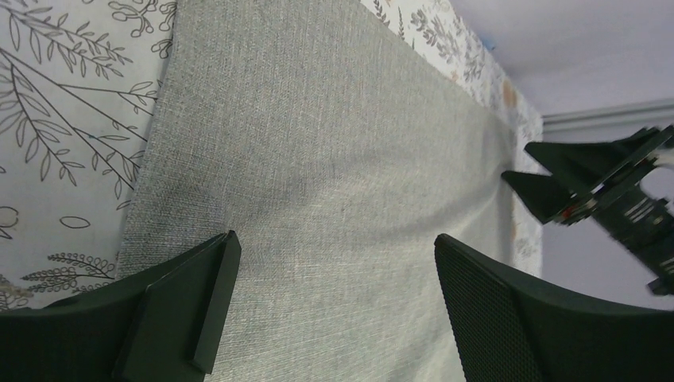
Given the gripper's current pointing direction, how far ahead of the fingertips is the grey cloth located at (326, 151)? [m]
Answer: 0.068 m.
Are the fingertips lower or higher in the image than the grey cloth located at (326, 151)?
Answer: Lower.
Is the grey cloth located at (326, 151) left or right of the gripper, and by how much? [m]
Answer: 0.005 m to the left.
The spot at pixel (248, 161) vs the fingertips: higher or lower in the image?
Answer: Higher.
